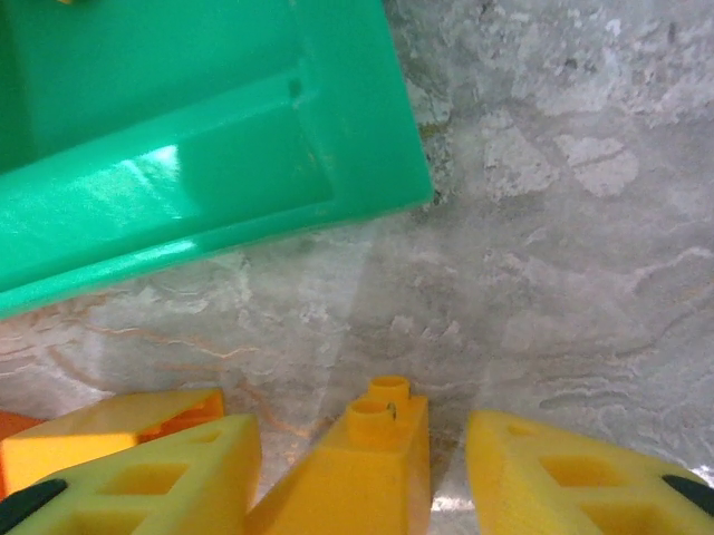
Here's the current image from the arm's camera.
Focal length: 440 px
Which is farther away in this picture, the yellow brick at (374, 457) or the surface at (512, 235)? the surface at (512, 235)
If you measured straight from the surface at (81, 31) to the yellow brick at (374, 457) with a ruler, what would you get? approx. 136 mm
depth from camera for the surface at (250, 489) approx. 86 mm
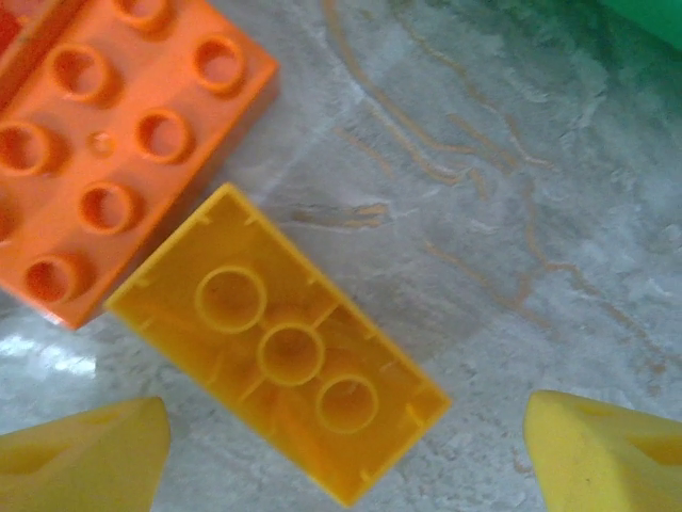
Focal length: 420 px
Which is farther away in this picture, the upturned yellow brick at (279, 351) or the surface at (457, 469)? the surface at (457, 469)
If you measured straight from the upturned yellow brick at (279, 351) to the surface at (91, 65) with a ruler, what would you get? approx. 62 mm
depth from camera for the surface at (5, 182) approx. 71 mm
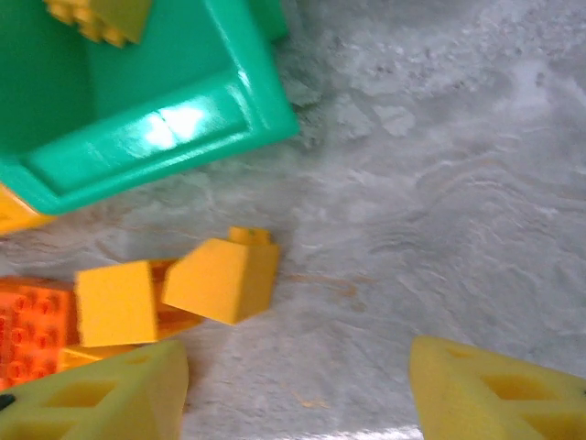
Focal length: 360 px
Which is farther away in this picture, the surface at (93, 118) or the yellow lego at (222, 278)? the surface at (93, 118)
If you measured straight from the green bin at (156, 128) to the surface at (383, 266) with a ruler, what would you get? approx. 99 mm
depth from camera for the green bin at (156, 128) approx. 128 mm
